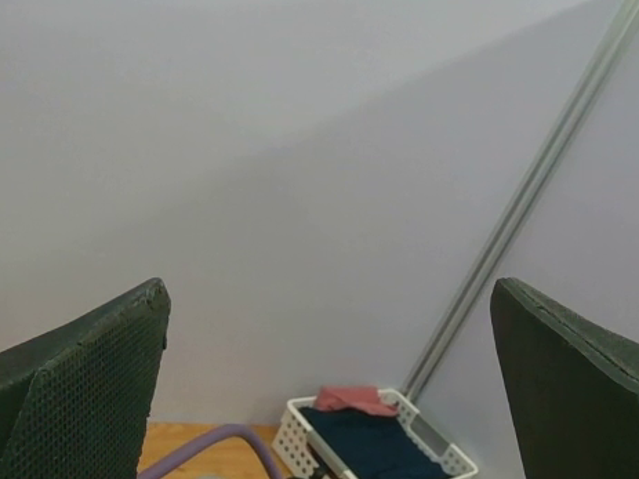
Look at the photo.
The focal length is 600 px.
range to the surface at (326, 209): 83.2cm
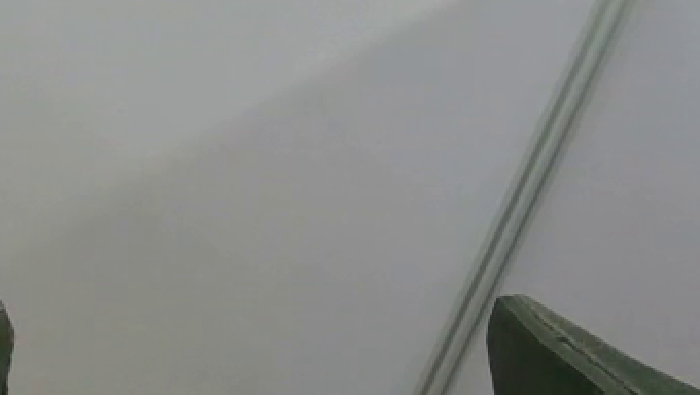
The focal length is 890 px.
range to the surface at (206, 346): 86.3cm
